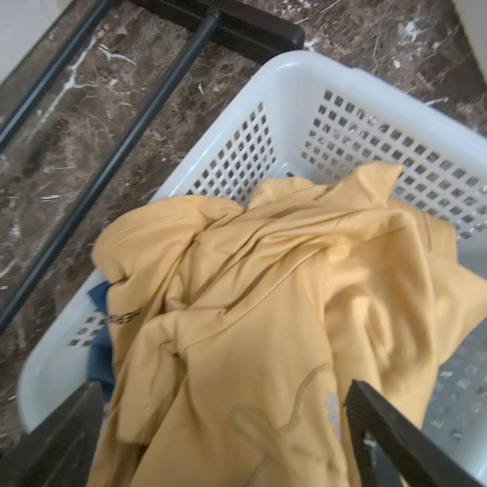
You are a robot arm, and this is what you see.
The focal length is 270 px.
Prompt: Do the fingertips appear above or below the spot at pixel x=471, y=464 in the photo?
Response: Above.

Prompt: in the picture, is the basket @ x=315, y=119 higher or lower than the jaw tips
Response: Higher.

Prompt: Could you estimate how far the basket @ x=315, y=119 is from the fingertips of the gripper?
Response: 0.240 m.

